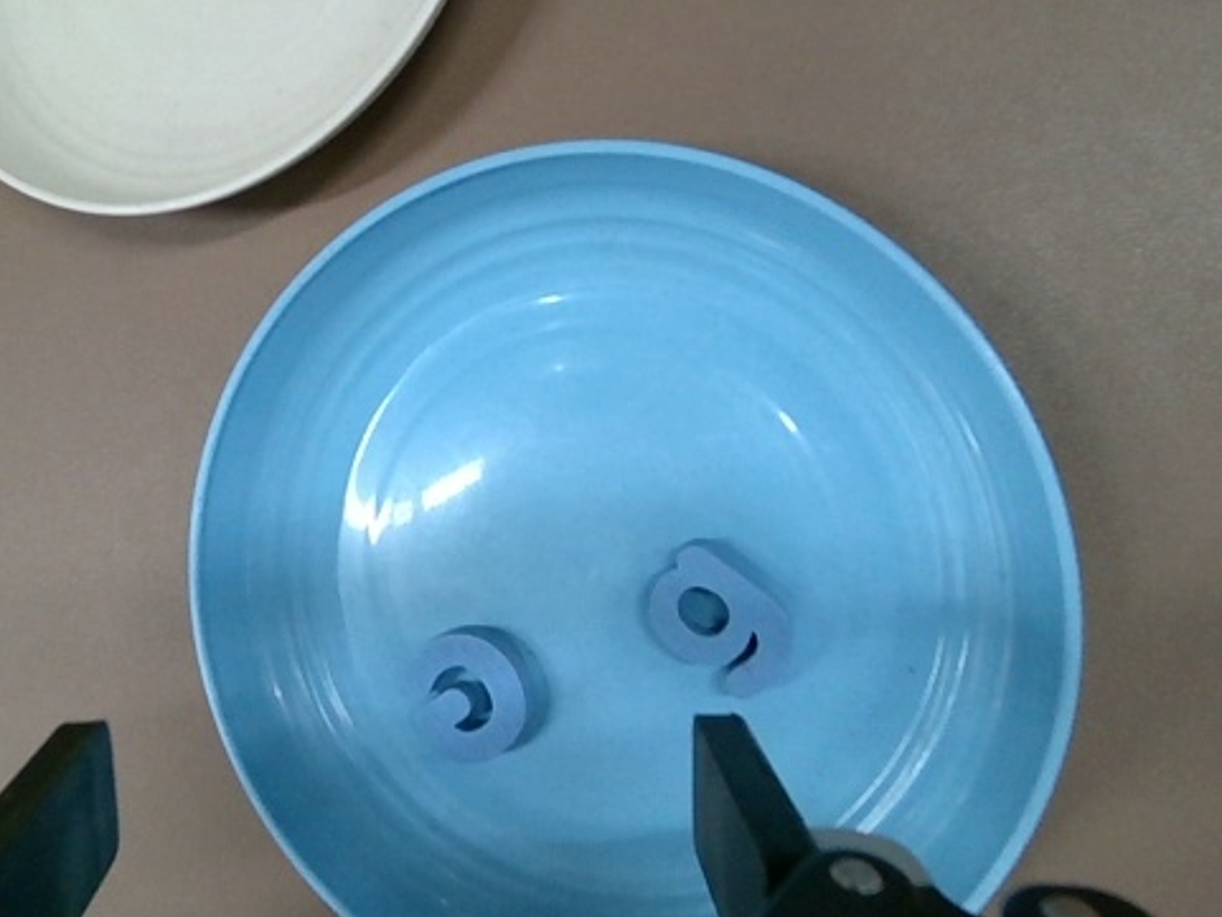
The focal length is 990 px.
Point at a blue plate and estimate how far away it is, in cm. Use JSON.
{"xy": [585, 372], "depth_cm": 23.3}
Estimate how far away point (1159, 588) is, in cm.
19.9
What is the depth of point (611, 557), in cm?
23.2
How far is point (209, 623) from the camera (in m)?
0.248
